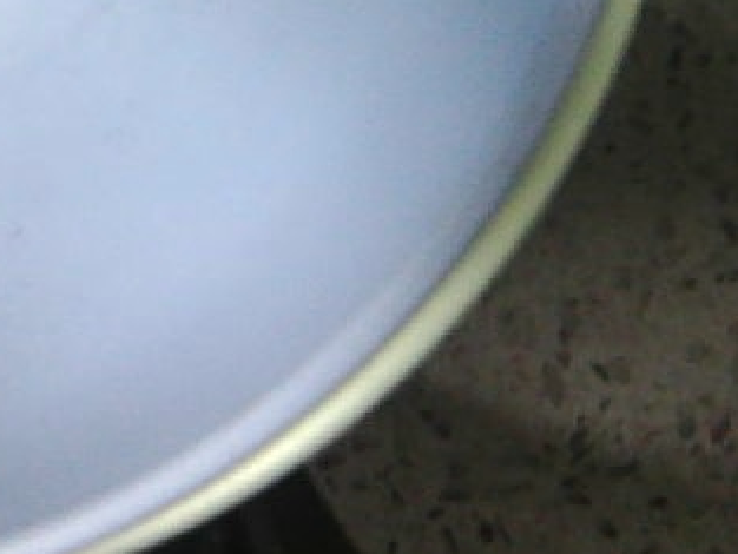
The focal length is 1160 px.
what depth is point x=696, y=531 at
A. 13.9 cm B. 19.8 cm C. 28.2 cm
A.
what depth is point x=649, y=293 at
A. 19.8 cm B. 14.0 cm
B.
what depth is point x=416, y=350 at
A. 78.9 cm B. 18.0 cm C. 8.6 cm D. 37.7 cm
C.
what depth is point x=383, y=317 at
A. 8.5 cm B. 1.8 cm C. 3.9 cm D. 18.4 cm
A.
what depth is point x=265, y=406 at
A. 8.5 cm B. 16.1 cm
A.
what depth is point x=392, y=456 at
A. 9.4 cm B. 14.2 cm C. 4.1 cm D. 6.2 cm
B.
